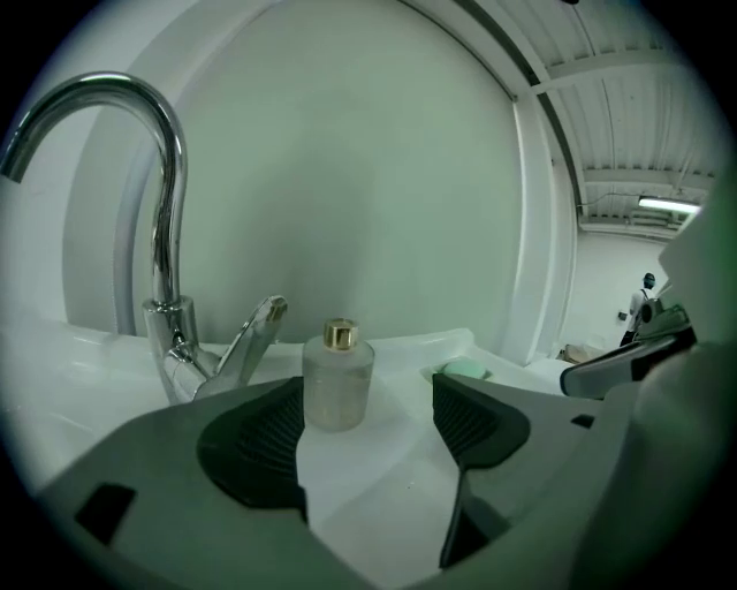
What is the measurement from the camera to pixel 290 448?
2.46 inches

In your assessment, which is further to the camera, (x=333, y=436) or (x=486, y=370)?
(x=486, y=370)

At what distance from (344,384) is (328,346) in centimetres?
3.6

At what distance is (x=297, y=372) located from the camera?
204 millimetres

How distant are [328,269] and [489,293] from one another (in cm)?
74.8

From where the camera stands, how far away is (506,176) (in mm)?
680

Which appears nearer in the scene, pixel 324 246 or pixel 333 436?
pixel 333 436

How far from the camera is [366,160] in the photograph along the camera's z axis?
13.70 inches

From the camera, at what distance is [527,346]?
847mm

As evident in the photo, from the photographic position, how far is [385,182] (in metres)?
0.381

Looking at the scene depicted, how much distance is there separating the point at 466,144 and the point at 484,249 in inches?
17.02

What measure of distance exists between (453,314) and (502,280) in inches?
18.06

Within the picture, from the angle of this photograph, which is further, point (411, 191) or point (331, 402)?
point (411, 191)

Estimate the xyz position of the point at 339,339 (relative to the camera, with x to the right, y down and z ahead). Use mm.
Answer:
(-27, 38, 145)

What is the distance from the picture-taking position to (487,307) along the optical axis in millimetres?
737

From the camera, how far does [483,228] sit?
614 millimetres

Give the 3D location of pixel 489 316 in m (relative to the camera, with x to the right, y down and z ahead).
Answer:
(0.601, 0.109, 0.771)
